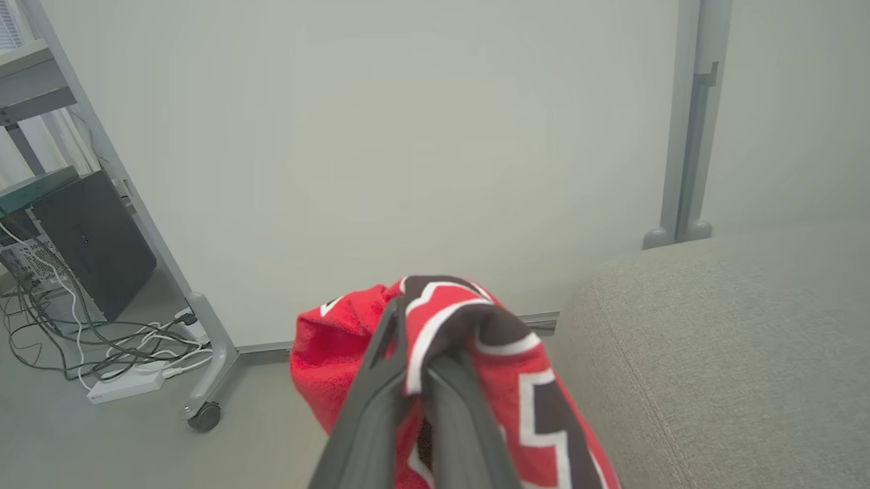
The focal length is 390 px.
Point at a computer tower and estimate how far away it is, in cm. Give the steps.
Location: (76, 222)
Edges: (40, 196), (111, 320)
Size in pixels = √((111 − 40)² + (320 − 196)²) = 143 px
True size ≈ 46.2 cm
Distance = focal length × true size / size in pixels = 390 × 46.2 / 143 = 126.0 cm
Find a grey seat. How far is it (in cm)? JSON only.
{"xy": [734, 345], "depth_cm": 29.5}
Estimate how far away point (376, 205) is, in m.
0.724
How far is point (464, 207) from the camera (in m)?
0.713
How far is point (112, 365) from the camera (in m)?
1.116
